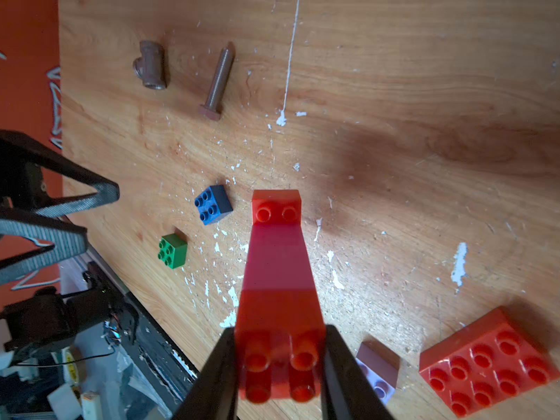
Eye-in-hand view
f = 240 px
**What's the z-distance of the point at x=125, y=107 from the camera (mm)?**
~366 millimetres.

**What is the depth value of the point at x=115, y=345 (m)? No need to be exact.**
~0.50 metres.

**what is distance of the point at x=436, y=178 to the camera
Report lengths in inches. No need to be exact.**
~6 inches.

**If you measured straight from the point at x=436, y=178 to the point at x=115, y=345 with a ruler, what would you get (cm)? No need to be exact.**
~64 centimetres.

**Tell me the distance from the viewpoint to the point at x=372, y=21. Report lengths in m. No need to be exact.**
~0.17 metres.

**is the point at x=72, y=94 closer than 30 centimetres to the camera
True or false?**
False.

